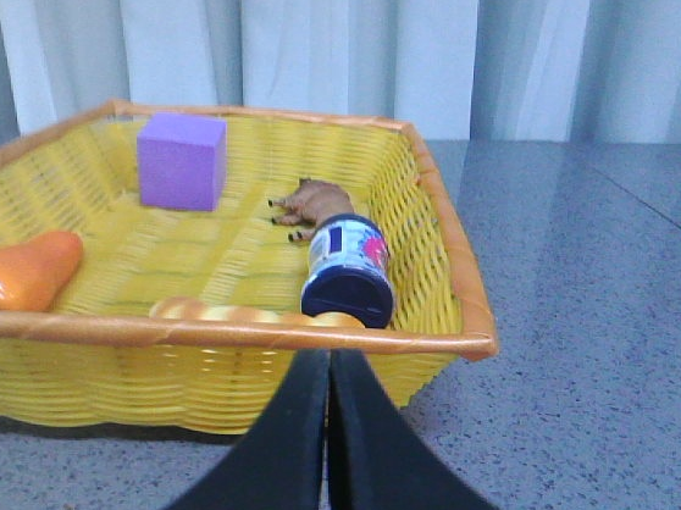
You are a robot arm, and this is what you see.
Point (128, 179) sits 517 mm from the camera.
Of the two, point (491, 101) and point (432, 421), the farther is point (491, 101).
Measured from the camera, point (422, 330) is 269 mm away.
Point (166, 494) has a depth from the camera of 239 mm.
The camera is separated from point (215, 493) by 67 mm.
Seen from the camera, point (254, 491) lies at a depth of 67 mm.
